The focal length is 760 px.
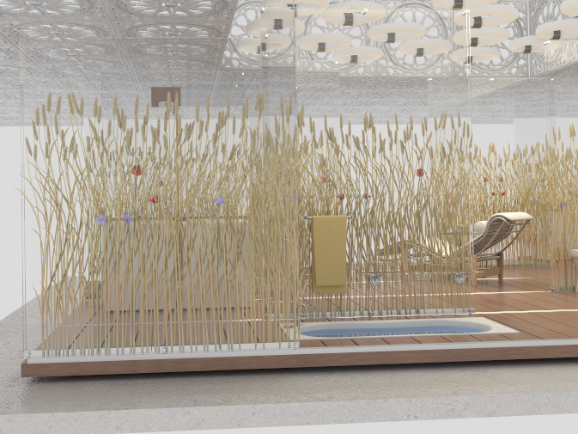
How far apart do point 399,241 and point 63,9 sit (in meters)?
3.30

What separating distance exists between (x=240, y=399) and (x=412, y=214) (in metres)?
2.62

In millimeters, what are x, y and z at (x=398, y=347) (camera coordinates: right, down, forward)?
(743, 883, 5237)

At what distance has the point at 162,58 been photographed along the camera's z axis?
16.3 feet

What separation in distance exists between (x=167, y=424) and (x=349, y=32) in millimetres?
3618

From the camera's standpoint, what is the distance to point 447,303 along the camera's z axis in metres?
6.56

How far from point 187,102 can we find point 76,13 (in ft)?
3.02

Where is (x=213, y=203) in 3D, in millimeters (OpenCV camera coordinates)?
(-501, -91, 5025)

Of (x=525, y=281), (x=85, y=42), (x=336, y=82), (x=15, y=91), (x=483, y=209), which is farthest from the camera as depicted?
(x=15, y=91)

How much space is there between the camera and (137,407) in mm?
4355

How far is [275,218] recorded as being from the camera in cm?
508

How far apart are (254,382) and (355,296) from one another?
1743 mm

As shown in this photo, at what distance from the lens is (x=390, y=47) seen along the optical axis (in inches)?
253

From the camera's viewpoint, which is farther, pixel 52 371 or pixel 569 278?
pixel 569 278

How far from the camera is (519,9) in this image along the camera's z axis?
11880 mm

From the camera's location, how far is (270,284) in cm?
509

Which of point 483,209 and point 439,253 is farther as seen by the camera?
point 483,209

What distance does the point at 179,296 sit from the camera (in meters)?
5.01

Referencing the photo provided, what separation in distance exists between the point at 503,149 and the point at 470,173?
4233mm

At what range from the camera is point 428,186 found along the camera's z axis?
651 centimetres

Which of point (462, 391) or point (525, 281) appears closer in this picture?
point (462, 391)

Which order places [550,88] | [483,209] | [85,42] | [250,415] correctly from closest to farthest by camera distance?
[250,415] → [85,42] → [550,88] → [483,209]

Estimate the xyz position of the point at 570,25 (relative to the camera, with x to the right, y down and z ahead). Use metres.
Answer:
(3.38, -2.31, 9.21)
